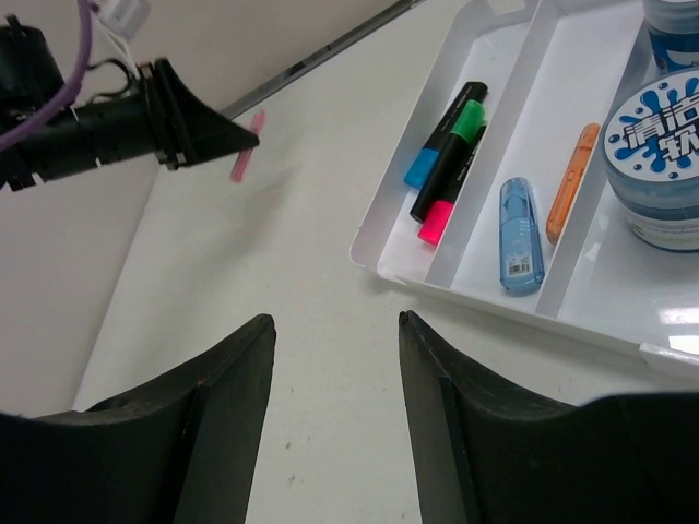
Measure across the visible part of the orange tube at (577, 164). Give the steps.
Actual span: about 8.3 cm
Edges: (549, 240), (593, 123)
Span in the image = sqrt((593 - 549)^2 + (240 - 123)^2) = 125 px
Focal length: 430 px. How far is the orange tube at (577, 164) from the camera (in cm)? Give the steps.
Distance from the camera = focal length * actual span / span in the image = 430 * 8.3 / 125 = 28.6 cm
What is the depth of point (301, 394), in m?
0.380
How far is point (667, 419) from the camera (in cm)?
3.2
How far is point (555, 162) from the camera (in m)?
0.303
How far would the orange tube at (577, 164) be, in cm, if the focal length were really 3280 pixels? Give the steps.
Distance from the camera = focal length * actual span / span in the image = 3280 * 8.3 / 125 = 217.8 cm
